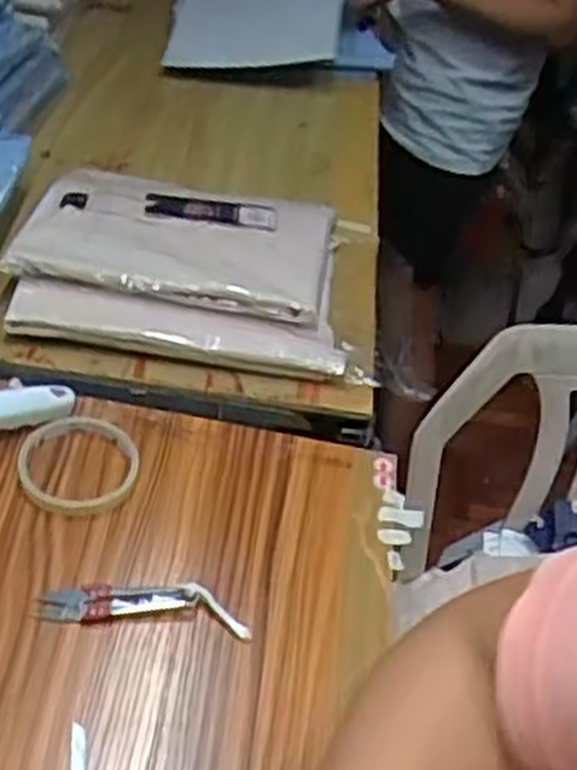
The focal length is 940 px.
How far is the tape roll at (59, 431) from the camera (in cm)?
67.4
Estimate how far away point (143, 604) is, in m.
0.589
